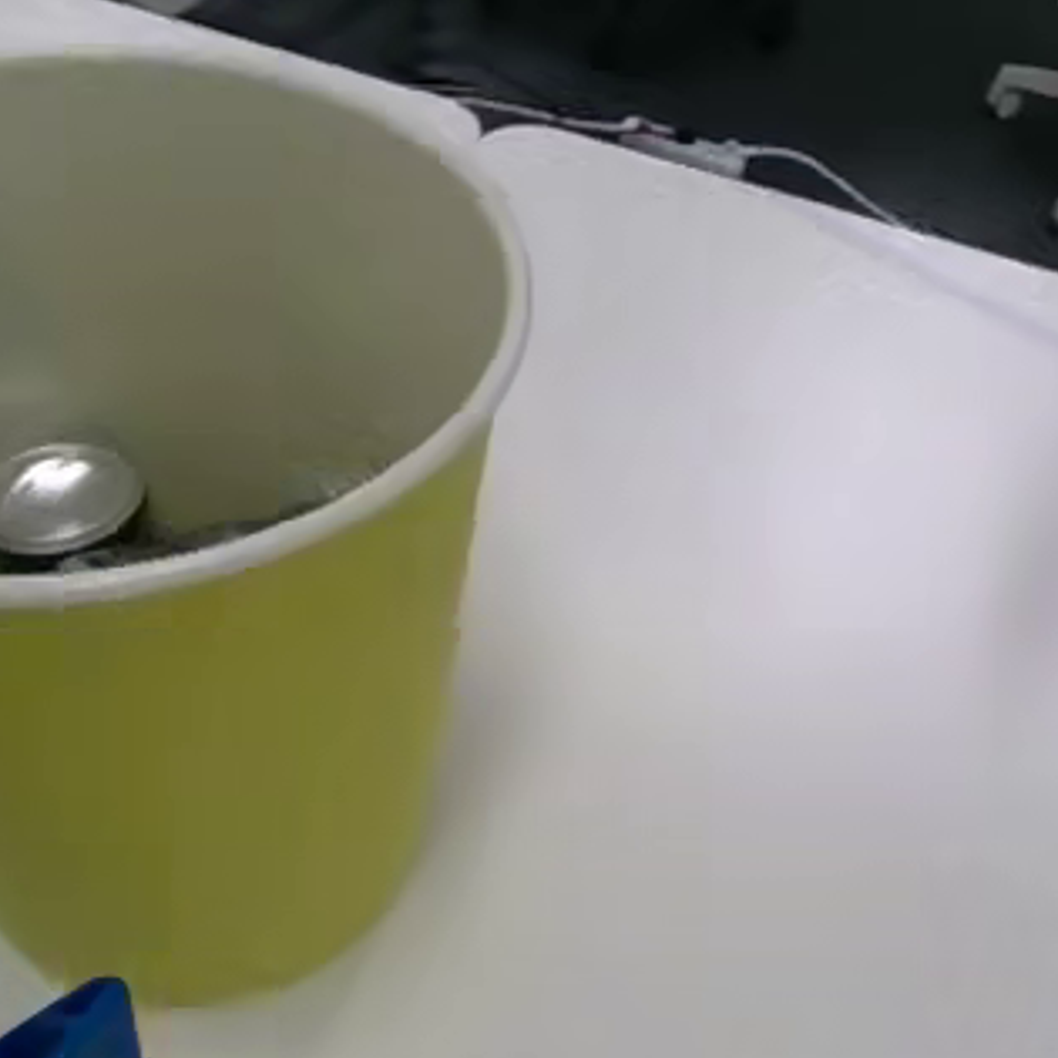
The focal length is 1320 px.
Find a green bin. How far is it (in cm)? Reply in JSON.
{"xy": [186, 730], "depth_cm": 28.9}
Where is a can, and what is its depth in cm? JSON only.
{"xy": [58, 502], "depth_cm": 40.9}
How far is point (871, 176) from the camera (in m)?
2.353
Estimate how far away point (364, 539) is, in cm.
27.2
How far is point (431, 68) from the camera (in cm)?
241.9
